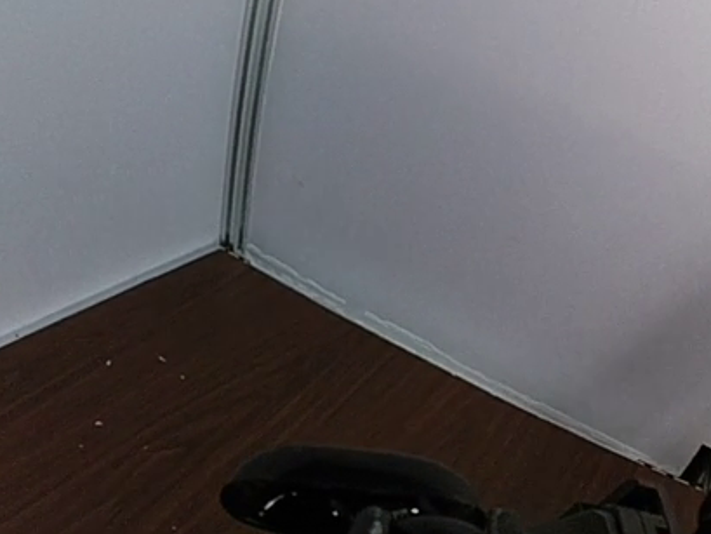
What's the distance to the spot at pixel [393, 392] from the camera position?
0.621 metres, roughly.
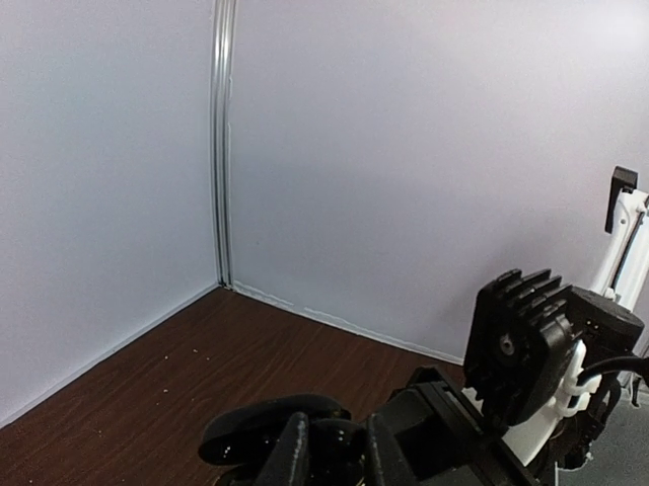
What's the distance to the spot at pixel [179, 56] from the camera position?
0.575 metres, roughly.
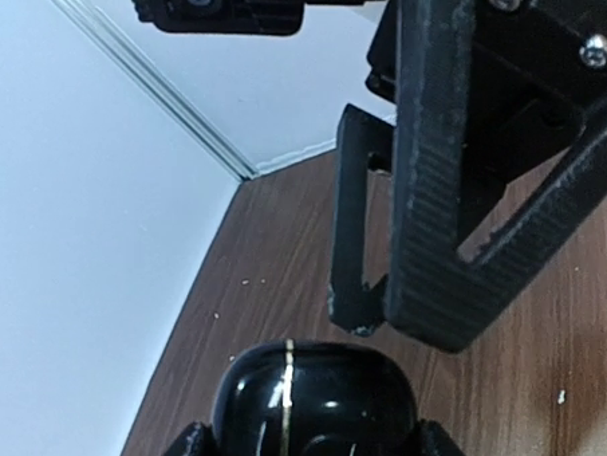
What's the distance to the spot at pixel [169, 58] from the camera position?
0.682 metres, roughly.
